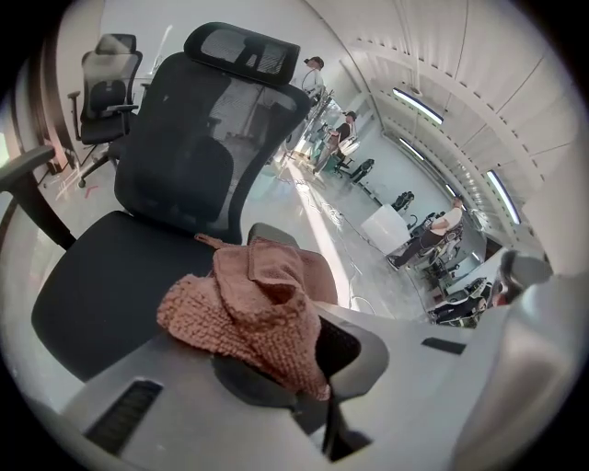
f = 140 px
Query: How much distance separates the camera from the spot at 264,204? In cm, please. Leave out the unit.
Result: 144.9
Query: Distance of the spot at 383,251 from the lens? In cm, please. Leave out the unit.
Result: 231.3
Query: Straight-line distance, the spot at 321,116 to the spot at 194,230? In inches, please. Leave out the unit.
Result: 159.3
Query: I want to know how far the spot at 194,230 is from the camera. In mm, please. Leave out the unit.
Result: 382
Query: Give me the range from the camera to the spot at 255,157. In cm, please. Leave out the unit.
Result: 34.1
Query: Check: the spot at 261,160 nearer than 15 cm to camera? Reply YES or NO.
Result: NO
